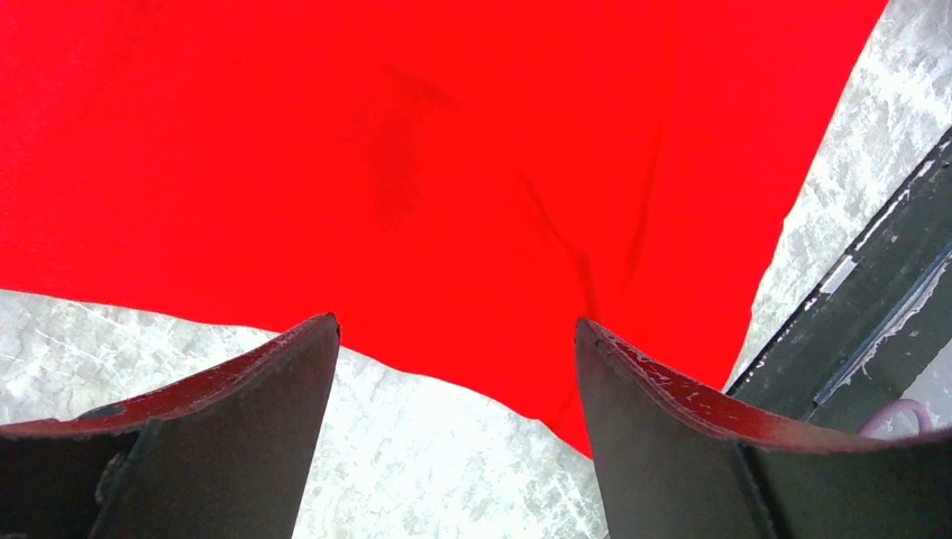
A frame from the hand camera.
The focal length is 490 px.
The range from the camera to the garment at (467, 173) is 11 in.
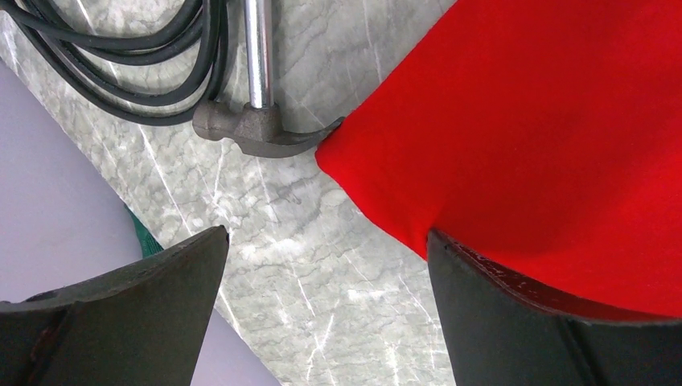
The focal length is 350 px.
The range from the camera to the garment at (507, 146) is 5 in.
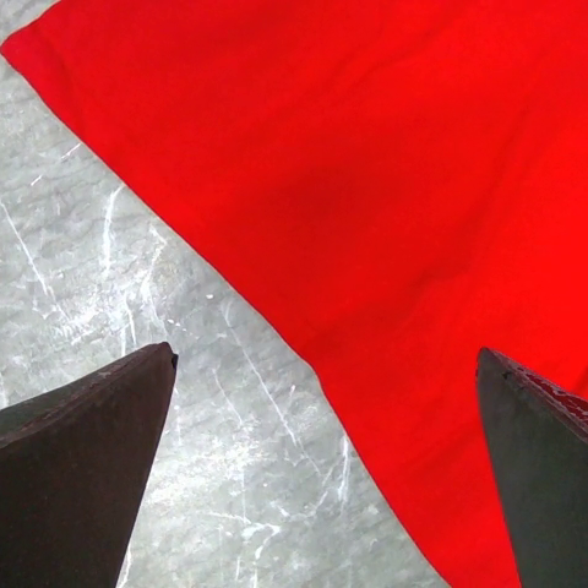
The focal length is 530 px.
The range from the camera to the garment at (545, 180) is 13 in.
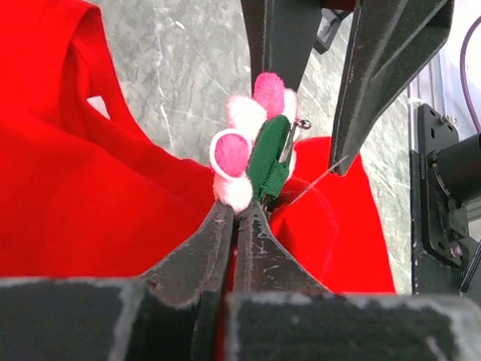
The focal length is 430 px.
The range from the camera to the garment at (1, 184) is 8 in.
